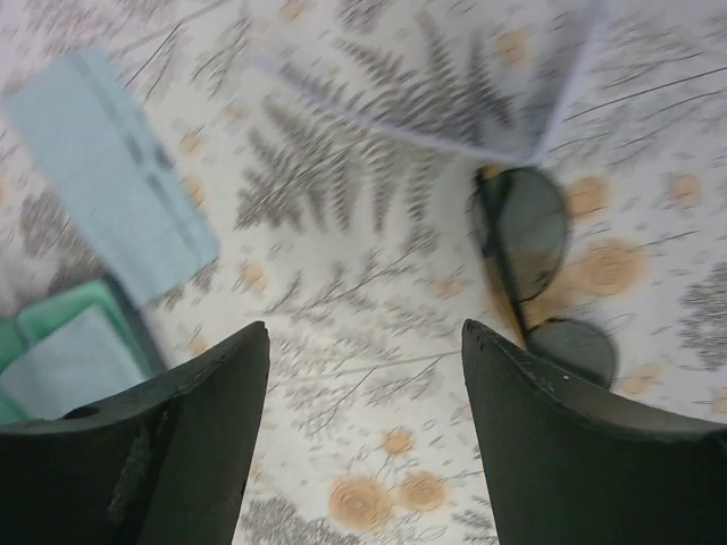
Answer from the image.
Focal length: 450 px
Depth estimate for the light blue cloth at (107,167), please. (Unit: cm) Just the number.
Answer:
25.5
